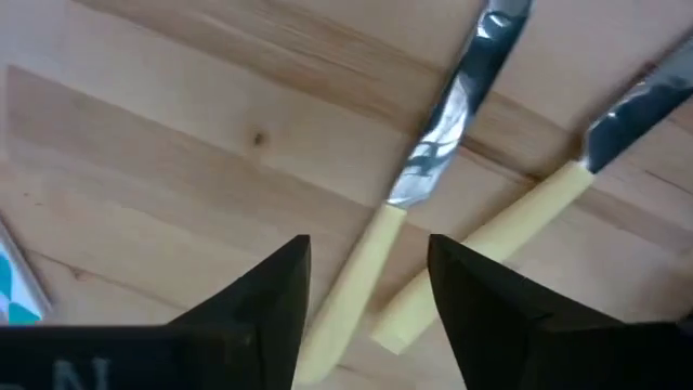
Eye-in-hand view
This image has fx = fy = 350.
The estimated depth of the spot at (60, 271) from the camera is 6.9 in.
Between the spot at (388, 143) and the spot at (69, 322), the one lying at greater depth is the spot at (69, 322).
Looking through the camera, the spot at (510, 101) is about 4.9 in away.
